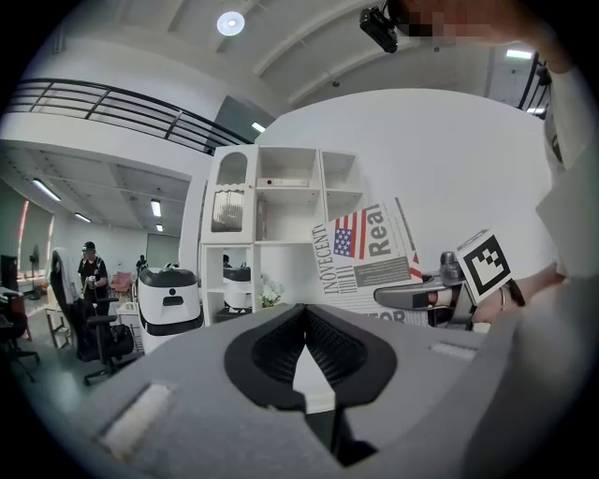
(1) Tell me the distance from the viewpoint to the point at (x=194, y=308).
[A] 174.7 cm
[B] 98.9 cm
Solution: B
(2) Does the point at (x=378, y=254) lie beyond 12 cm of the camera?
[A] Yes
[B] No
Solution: A
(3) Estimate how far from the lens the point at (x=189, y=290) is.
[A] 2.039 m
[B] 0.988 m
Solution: B
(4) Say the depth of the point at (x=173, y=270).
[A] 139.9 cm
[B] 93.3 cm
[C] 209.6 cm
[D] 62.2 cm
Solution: B
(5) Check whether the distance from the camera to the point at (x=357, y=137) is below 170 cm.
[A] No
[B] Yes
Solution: B
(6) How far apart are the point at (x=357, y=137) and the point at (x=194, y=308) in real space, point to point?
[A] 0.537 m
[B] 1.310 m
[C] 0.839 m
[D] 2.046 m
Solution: D
